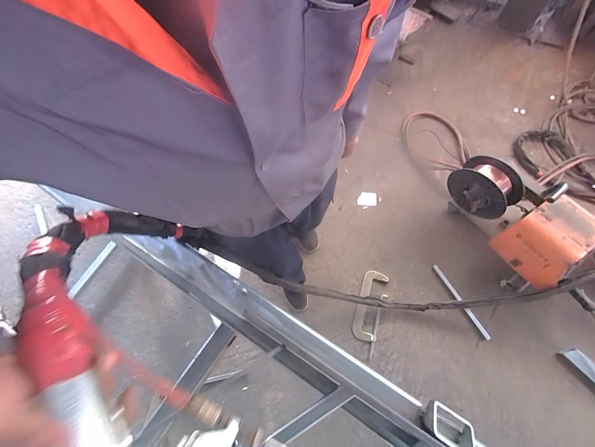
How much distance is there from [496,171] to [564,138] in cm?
93.5

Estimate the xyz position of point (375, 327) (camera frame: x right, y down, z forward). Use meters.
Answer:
(0.364, 0.488, 1.248)

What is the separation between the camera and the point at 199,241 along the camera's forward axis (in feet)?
1.95

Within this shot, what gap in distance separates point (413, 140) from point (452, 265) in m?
0.80

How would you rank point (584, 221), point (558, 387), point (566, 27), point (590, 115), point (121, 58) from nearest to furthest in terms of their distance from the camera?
point (121, 58)
point (584, 221)
point (558, 387)
point (590, 115)
point (566, 27)

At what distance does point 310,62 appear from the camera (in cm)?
21.1

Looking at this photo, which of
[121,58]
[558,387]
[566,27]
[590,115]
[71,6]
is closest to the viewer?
[71,6]

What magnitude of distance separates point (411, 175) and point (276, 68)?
5.034ft

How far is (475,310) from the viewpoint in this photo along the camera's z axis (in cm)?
125.1

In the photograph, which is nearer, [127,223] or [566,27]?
[127,223]

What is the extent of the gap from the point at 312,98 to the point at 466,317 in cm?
141.0

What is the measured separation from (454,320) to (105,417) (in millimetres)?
1424

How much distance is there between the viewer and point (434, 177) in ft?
5.00

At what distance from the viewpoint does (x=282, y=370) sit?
1253mm

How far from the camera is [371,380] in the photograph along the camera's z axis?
450 millimetres

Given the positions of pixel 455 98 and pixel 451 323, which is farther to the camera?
pixel 455 98

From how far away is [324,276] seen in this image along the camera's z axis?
134.8 cm

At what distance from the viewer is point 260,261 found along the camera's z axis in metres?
0.74

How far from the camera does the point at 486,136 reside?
1604 millimetres

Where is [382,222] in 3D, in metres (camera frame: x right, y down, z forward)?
(0.456, -0.007, 1.436)

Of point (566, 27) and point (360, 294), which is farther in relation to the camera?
point (566, 27)

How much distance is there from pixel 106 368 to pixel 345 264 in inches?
48.47

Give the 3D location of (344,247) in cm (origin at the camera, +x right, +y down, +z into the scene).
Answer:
(24.8, 12.9, 141.3)
